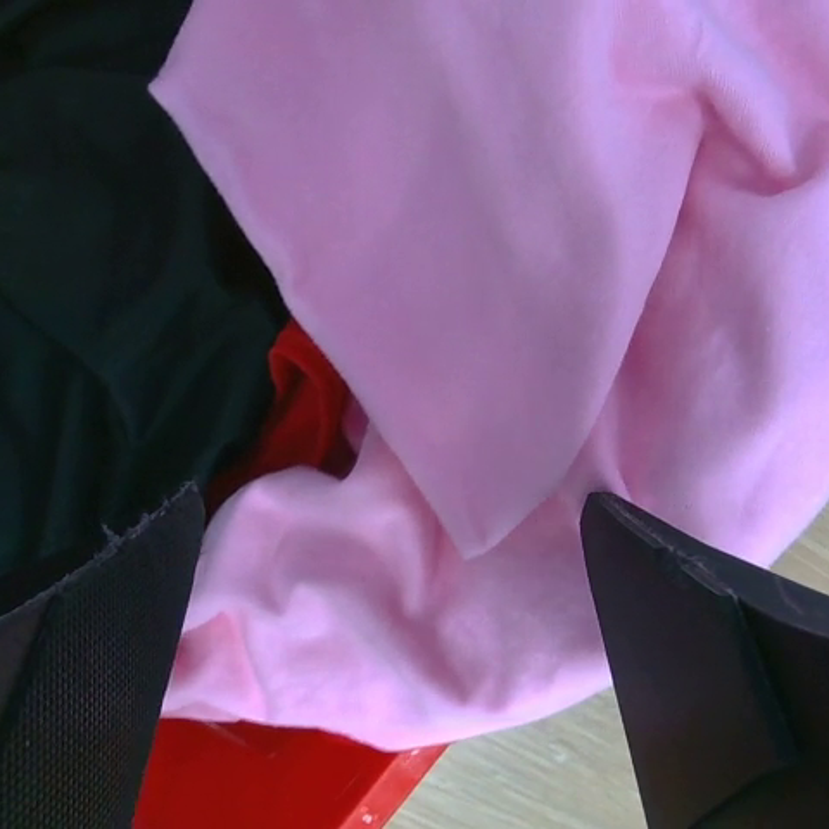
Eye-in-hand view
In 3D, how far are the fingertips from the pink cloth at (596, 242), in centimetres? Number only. 6.8
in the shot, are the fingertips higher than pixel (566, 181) no
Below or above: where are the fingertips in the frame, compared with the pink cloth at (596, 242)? below
